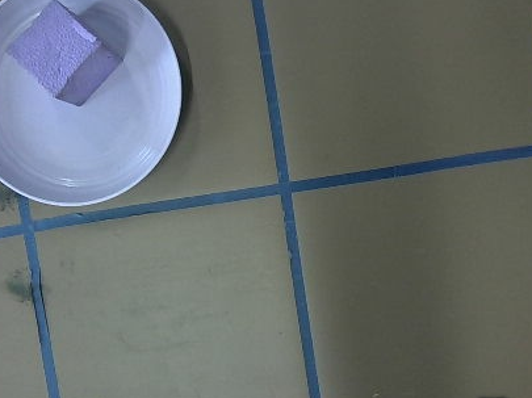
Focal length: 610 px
> Give me the width of the purple block, please. (Unit: millimetres) Reply in plain English.
Looks like 75 mm.
> Tell me how far into the scene the purple block sits, measured from the camera. (Unit: millimetres) Reply in plain English.
The depth is 484 mm.
> Any idea how far the plate located at (66, 155) is from the purple block located at (68, 61)? (Unit: millimetres) Reply in plain English.
That's roughly 100 mm.
